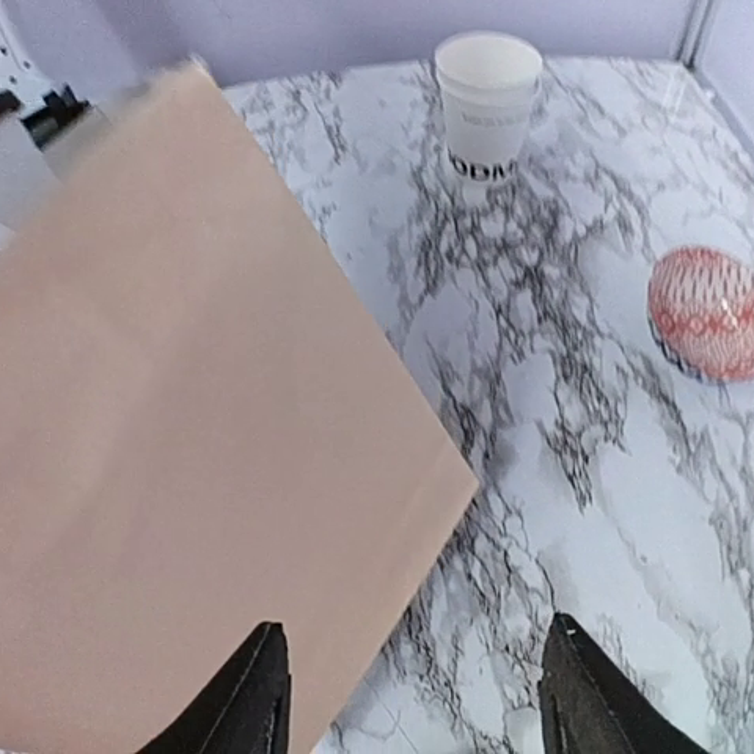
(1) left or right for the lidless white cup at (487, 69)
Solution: Right
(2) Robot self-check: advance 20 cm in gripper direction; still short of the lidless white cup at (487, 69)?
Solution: Yep
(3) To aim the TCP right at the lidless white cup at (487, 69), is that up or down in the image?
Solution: Up
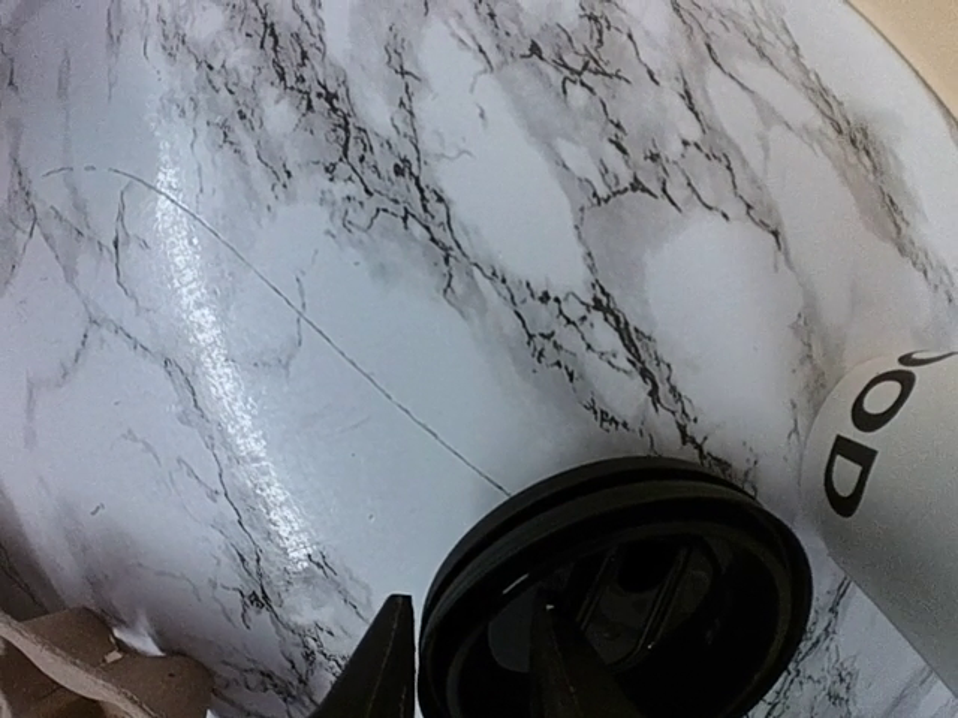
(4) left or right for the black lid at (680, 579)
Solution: Right
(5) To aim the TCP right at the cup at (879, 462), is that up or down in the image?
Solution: Up
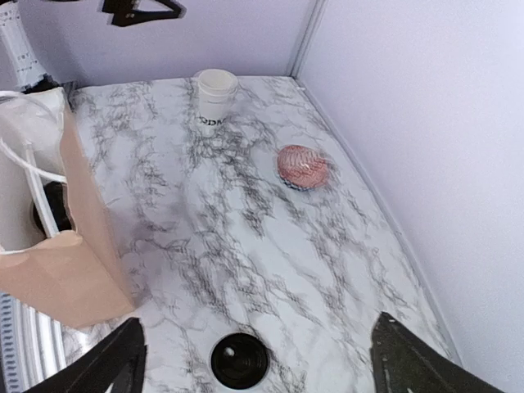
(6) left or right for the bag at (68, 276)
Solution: Left
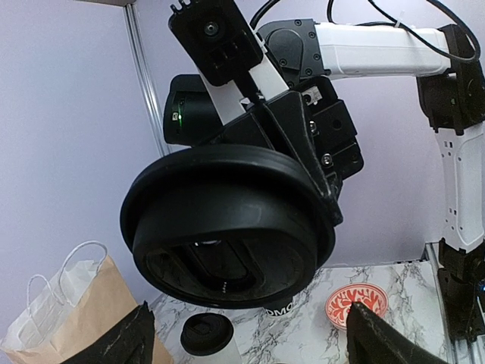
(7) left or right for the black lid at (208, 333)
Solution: Left
